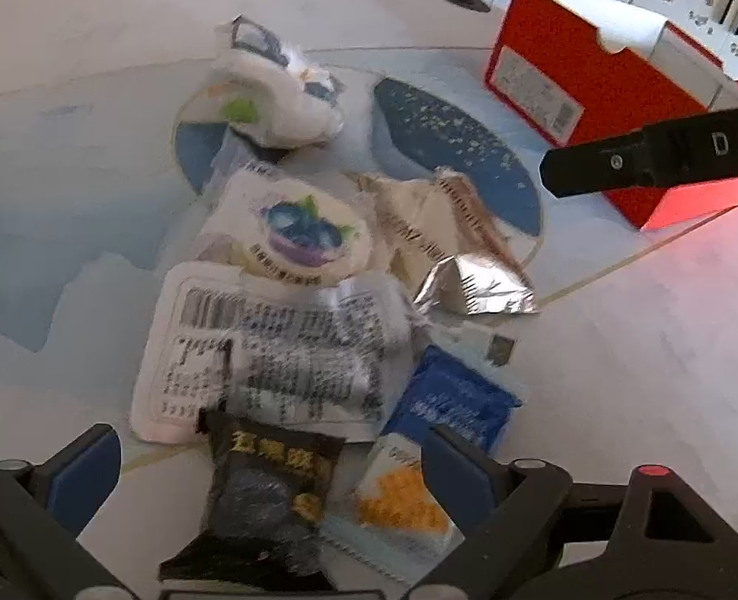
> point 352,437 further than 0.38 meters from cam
no
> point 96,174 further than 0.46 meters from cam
no
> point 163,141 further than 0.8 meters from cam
no
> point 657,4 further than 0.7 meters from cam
yes
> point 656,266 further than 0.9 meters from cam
no
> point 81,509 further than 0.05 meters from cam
yes
